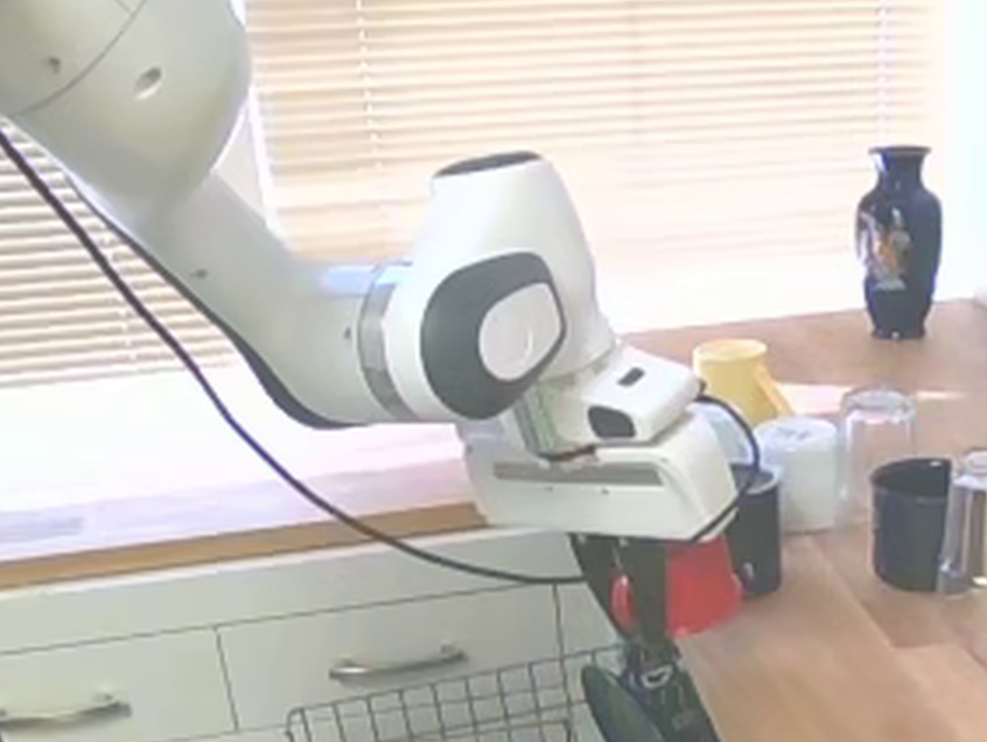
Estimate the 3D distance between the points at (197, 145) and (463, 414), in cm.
21.2
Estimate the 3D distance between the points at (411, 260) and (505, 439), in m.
0.18
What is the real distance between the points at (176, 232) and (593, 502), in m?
0.31
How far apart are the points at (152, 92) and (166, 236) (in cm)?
13.6
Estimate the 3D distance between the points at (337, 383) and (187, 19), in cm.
24.3
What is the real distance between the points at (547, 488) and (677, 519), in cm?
10.2
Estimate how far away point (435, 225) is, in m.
0.78
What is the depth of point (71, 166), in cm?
61.7
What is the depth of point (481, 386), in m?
0.76
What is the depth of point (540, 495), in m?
0.93
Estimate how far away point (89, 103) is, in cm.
57.2
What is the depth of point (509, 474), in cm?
93.6
